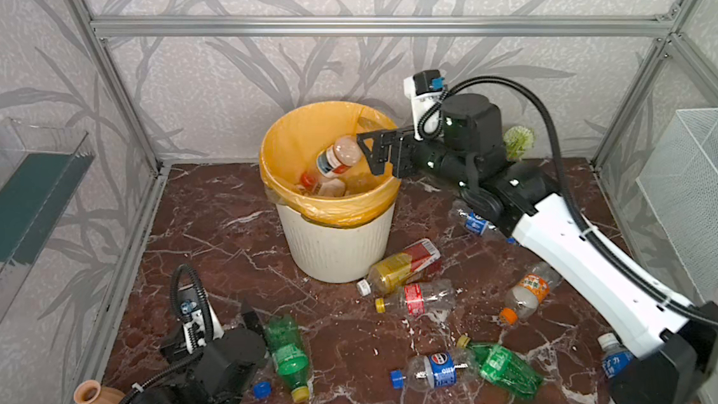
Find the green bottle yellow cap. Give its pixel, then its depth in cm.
(283, 331), 87.6 cm
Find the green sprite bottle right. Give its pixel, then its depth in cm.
(506, 369), 88.0 cm
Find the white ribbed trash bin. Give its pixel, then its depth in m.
(324, 252), 0.903 m
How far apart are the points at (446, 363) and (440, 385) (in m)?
0.040
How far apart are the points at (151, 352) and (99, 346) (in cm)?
12.5
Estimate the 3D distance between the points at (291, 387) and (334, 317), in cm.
17.0
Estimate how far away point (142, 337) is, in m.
0.926
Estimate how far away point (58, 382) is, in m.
0.894
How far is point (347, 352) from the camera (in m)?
0.907
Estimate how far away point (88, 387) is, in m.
0.749
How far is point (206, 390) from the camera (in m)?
0.542
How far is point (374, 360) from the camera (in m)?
0.898
